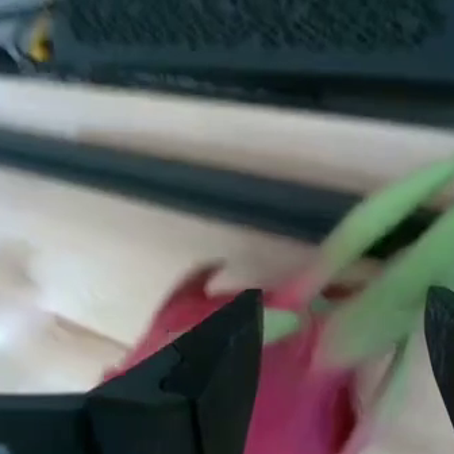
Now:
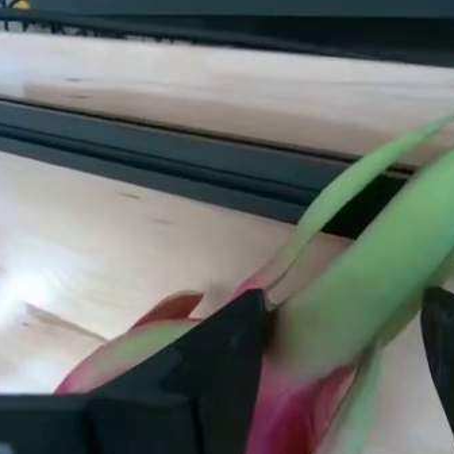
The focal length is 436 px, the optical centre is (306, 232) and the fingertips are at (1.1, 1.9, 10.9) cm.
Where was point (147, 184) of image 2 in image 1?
[184, 210]
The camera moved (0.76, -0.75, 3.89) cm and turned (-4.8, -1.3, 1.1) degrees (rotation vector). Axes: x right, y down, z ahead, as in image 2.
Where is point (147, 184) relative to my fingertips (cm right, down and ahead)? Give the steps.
Same point in image 1: (184, 210)
Lens distortion: small
With the camera's turn undone = (184, 210) rotated by (4.8, 1.3, -1.1) degrees = (193, 176)
Disparity in x = 193 − 147 = 46 px
Pixels from centre = 193 − 306 = -113 px
Depth = (focal length × move right − pixels from centre × move ahead) ÷ disparity = (436 × 0.76 − (-113) × 3.89) ÷ 46 = (331.36 − (-439.57)) ÷ 46 = 770.93 ÷ 46 = 16.8 cm
Right of the camera = (x − centre x) × depth ÷ focal length = (147 − 306) × 16.8 ÷ 436 = -6.1 cm
Down from the camera = (y − centre y) × depth ÷ focal length = (184 − 232) × 16.8 ÷ 436 = -1.8 cm
From the fingertips = (right, down, depth) − fingertips = (-6.1, -1.8, 16.8) − (1.1, 1.9, 10.9) = (-7.2, -3.7, 5.9) cm
Between the fingers? no
